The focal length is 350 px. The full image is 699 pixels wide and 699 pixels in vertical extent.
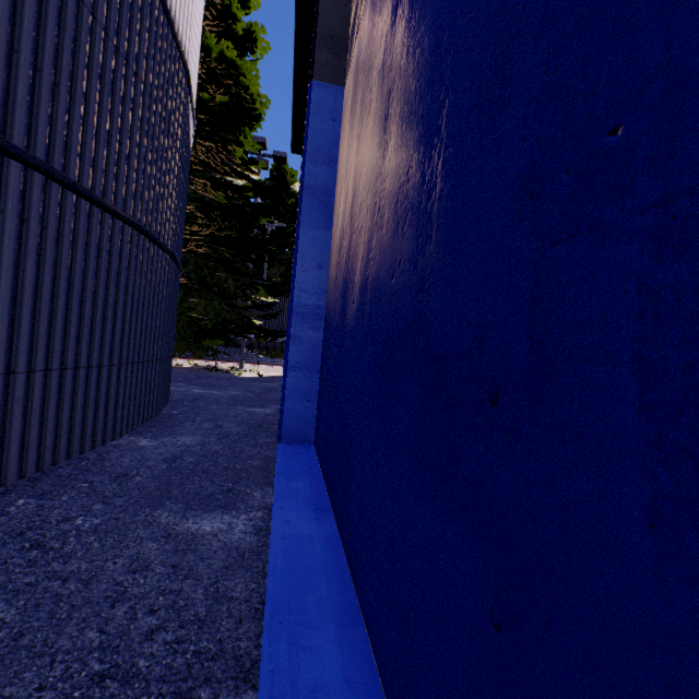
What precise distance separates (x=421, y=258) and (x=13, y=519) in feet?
10.9

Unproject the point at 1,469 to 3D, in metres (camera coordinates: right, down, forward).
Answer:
(-2.95, 1.01, 2.96)

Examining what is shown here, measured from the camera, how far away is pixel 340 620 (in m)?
1.78

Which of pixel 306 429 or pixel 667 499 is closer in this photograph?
pixel 667 499

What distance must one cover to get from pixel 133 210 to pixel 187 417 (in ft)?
11.0

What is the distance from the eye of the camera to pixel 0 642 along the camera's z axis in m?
1.55

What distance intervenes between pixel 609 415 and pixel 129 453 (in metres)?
4.71

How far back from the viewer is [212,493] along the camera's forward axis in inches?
127

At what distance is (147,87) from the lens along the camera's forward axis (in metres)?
4.52

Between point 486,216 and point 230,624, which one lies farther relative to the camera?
point 230,624

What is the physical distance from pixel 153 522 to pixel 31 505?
1.02 m

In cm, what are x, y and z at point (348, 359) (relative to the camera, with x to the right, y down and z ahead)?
(0, 8, 281)

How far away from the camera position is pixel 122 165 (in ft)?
13.6

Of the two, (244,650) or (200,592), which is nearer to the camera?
(244,650)

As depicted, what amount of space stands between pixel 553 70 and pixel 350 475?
7.37ft

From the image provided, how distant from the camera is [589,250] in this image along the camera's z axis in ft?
2.04

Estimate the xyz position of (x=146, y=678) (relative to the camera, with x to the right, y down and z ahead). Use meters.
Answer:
(-0.84, 1.36, 1.44)

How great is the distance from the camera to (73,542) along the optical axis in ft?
7.57

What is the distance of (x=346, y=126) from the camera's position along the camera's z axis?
4.29 metres

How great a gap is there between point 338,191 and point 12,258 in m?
3.42

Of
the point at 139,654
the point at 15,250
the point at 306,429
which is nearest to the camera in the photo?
the point at 139,654

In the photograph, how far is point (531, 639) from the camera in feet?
2.21

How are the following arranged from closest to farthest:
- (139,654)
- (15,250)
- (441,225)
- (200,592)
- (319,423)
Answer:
(441,225) → (139,654) → (200,592) → (15,250) → (319,423)
